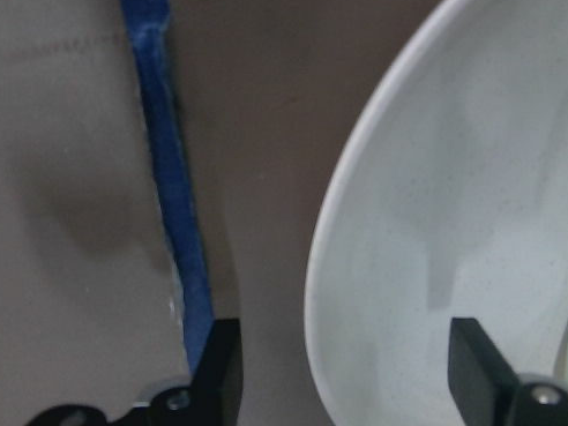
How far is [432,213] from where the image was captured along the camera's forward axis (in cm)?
15.3

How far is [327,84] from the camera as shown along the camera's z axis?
129 millimetres

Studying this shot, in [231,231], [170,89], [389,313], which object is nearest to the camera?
[170,89]

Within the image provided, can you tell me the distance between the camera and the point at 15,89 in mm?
116

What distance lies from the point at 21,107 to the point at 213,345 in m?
0.069

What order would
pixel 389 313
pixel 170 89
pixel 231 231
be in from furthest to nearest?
pixel 389 313 > pixel 231 231 > pixel 170 89

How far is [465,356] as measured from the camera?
0.435 ft

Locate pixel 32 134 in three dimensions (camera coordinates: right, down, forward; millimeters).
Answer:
(-55, -17, 121)

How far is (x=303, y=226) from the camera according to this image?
0.147 m

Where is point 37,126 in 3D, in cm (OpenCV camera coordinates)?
(-5.4, -1.9, 12.1)

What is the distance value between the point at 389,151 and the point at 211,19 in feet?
0.183

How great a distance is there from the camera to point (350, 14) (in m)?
0.122

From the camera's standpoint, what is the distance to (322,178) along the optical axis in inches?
5.55

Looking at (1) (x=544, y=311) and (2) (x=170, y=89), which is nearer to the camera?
(2) (x=170, y=89)

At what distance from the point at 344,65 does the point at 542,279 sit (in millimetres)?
99

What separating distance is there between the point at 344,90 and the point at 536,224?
0.254ft

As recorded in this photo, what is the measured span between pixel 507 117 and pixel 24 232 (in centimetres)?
12.7

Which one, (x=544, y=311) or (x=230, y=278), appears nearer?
(x=230, y=278)

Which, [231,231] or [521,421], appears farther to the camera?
[231,231]

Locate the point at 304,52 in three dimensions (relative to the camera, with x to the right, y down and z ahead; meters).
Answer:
(0.005, -0.037, 0.124)

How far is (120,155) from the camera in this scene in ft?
0.419

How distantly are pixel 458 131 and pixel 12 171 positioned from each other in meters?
0.110

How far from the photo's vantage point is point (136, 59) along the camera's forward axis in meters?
0.118
